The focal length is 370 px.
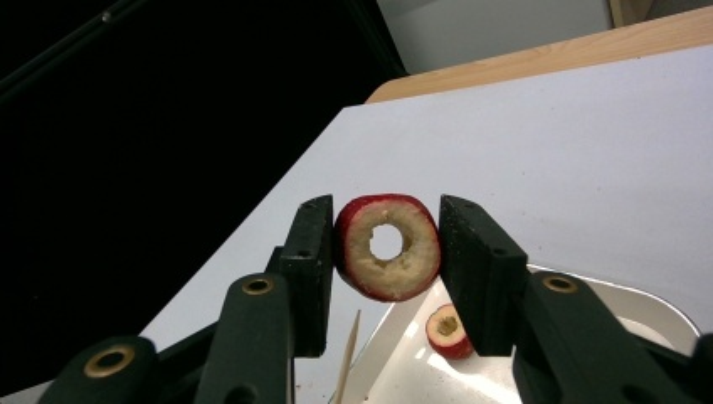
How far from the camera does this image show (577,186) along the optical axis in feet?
0.810

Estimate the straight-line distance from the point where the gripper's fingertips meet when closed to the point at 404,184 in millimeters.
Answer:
256

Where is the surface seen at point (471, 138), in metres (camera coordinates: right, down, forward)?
(0.112, -0.061, 0.354)

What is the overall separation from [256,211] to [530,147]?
37.1cm

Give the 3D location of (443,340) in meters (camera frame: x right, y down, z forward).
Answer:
(0.048, 0.076, 0.200)

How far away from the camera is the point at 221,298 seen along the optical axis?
410mm

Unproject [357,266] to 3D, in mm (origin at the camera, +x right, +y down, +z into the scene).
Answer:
(0, 14, 80)

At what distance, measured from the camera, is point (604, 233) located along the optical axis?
0.214 meters

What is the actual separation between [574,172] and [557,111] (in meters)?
0.079

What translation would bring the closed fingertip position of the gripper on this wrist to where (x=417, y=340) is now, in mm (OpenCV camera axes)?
(30, 82, 119)

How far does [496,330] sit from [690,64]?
12.36 inches

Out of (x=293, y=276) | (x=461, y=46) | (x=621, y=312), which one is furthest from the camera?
(x=461, y=46)

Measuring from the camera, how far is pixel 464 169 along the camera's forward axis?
1.073 ft

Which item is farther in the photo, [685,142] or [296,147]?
[296,147]

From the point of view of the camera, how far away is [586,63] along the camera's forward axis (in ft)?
1.165

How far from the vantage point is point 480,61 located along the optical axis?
1.621ft

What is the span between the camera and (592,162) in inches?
9.95

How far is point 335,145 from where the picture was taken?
52.9 cm

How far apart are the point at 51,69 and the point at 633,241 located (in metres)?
1.176

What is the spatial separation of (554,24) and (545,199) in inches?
45.80

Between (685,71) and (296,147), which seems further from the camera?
(296,147)

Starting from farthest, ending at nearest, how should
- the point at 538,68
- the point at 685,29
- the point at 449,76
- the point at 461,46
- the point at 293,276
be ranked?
the point at 461,46 > the point at 449,76 > the point at 538,68 > the point at 685,29 > the point at 293,276

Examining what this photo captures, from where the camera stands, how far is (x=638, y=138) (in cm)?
24.5

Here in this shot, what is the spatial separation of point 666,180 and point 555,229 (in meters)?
0.066

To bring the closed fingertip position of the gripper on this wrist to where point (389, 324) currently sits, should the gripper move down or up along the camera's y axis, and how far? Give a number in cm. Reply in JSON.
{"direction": "down", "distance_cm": 7.3}

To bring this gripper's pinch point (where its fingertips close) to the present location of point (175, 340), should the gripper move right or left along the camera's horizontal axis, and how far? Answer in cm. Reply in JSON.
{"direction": "left", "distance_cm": 20.8}
